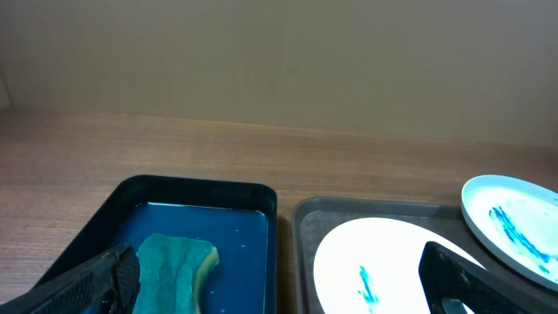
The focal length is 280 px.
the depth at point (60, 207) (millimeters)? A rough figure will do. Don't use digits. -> three hundred forty-two millimetres
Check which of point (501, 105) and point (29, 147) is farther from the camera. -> point (501, 105)
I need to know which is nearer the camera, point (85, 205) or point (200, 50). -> point (85, 205)
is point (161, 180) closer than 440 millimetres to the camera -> yes
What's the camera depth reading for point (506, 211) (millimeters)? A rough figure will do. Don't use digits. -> three hundred eighty-seven millimetres
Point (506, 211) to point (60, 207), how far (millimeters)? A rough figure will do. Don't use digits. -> five hundred eighty-three millimetres
